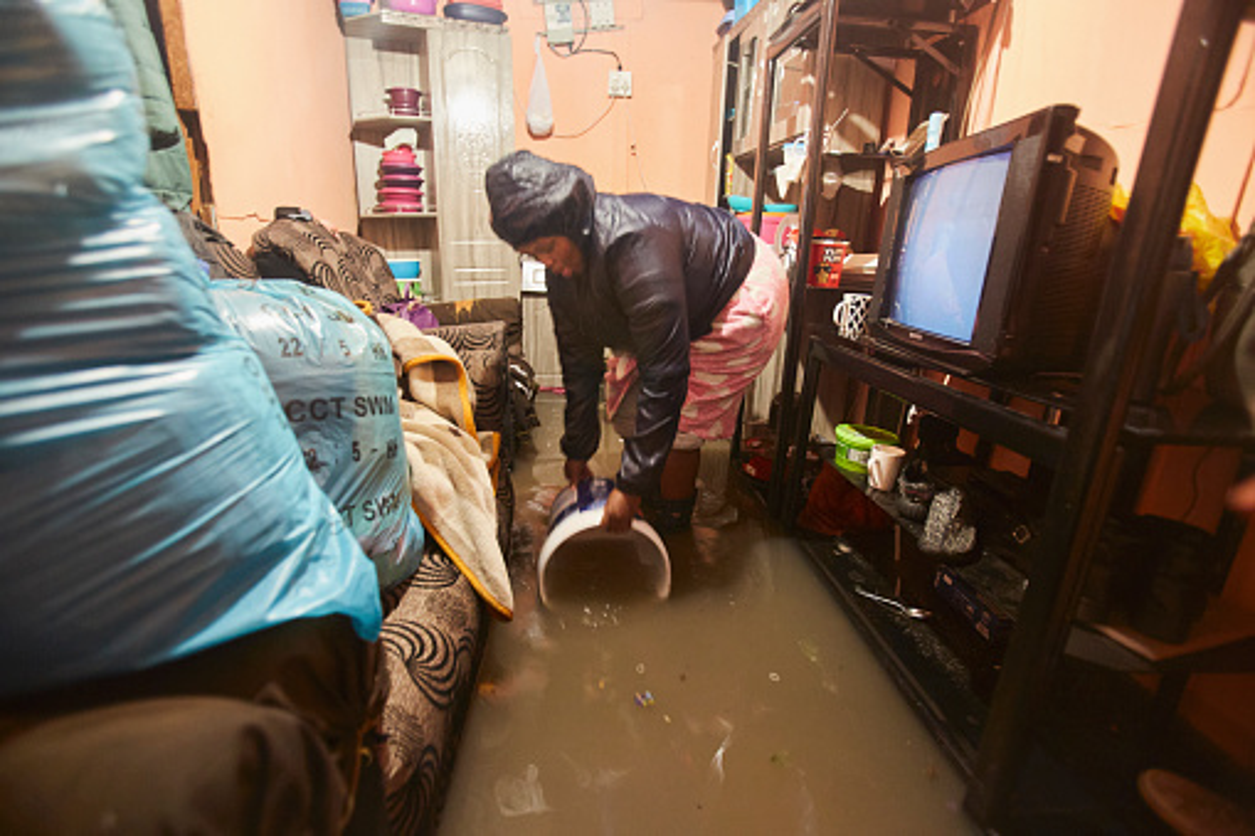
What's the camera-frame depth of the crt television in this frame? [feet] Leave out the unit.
4

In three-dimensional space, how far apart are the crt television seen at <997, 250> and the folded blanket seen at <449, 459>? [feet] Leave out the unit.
4

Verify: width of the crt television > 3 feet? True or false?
False.

